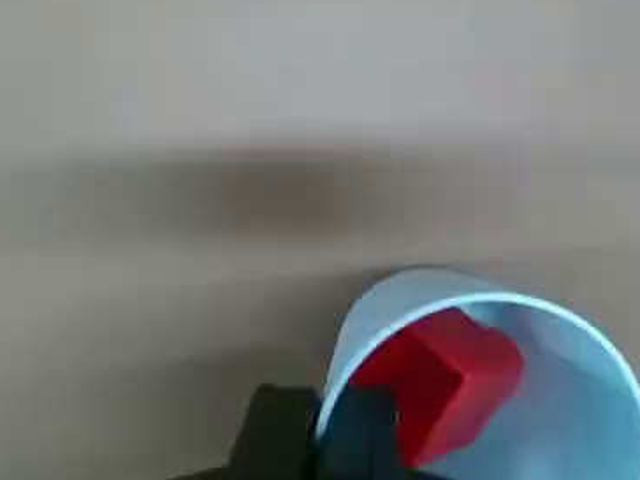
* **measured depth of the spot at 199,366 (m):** 0.233
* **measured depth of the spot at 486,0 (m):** 0.213
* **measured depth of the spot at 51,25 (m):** 0.213
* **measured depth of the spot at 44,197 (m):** 0.223
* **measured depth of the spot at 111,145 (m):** 0.220
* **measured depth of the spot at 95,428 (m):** 0.236
